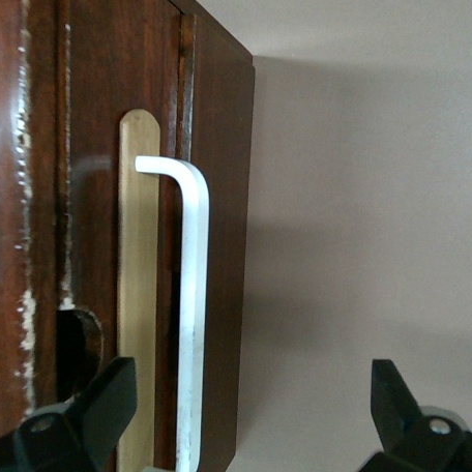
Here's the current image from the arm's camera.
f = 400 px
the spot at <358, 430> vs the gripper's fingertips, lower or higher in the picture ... lower
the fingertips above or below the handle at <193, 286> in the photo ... below
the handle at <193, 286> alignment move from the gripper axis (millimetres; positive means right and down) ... (-28, -35)
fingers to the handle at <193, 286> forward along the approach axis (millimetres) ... 18
